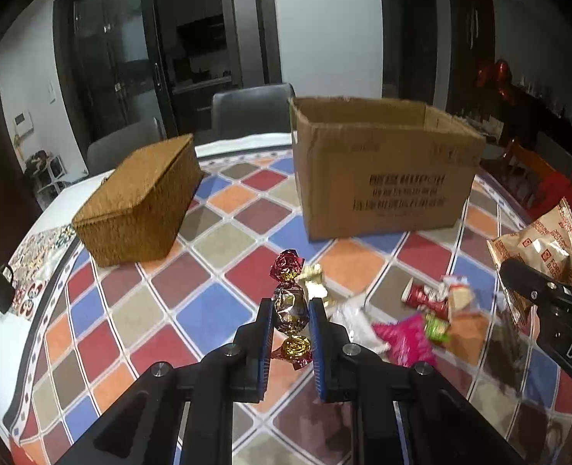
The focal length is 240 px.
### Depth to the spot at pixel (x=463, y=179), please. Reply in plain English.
The scene depth at the spot at pixel (x=463, y=179) is 9.2 inches.

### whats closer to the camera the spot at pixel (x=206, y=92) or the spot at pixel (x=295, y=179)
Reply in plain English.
Between the spot at pixel (x=206, y=92) and the spot at pixel (x=295, y=179), the lens is nearest to the spot at pixel (x=295, y=179).

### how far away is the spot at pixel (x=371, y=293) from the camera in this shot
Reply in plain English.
The camera is separated from the spot at pixel (x=371, y=293) by 9.3 inches.

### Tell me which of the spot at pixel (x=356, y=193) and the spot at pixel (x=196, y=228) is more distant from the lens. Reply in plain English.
Between the spot at pixel (x=196, y=228) and the spot at pixel (x=356, y=193), the one that lies farther from the camera is the spot at pixel (x=196, y=228).

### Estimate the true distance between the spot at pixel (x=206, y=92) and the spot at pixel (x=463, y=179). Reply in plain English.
The distance separating the spot at pixel (x=206, y=92) and the spot at pixel (x=463, y=179) is roughly 136.1 inches.

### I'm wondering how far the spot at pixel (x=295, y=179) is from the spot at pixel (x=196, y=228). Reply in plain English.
In the real scene, the spot at pixel (x=196, y=228) and the spot at pixel (x=295, y=179) are separated by 7.7 inches, point to point.

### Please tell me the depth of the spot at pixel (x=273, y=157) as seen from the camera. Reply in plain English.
The camera sees the spot at pixel (x=273, y=157) at a depth of 20.1 inches.

